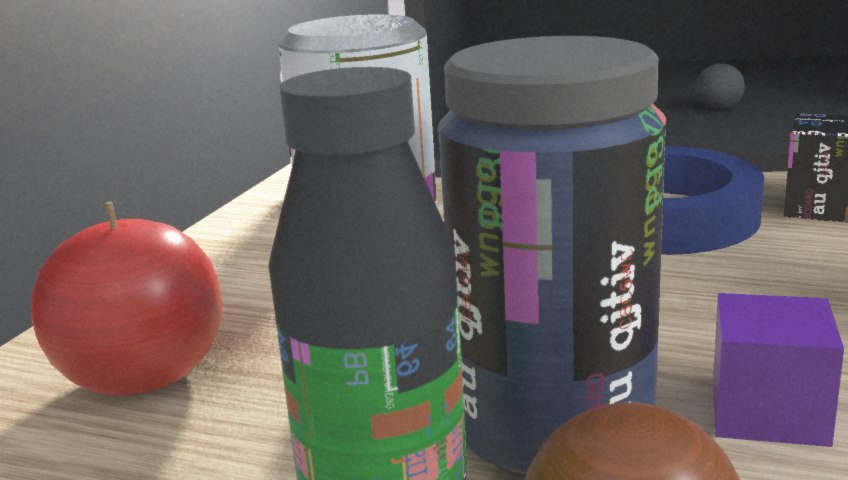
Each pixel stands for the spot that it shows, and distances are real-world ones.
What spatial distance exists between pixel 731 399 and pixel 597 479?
11.0cm

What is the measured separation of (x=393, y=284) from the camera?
0.209 m

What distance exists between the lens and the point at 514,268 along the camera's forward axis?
26.8cm

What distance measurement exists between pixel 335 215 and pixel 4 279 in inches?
22.90

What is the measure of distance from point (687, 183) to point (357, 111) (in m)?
0.371

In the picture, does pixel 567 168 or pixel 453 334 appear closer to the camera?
pixel 453 334

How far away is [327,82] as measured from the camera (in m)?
0.212

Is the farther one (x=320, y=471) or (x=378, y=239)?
(x=320, y=471)

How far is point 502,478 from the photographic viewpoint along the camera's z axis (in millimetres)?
302

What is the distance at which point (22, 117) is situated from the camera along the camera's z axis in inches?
27.98

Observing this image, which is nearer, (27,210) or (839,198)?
(839,198)

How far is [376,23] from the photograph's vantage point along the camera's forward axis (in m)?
0.333

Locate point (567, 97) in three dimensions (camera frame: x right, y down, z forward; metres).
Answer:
(0.038, -0.038, 0.249)

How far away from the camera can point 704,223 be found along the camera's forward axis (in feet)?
1.492

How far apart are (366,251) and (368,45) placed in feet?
0.407

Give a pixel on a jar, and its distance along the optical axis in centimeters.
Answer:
(552, 232), 26.1 centimeters

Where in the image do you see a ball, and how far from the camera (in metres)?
[720,87], 0.638 metres

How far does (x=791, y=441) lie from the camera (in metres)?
0.310

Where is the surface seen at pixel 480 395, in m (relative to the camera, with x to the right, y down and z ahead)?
(0.018, 0.049, 0.294)
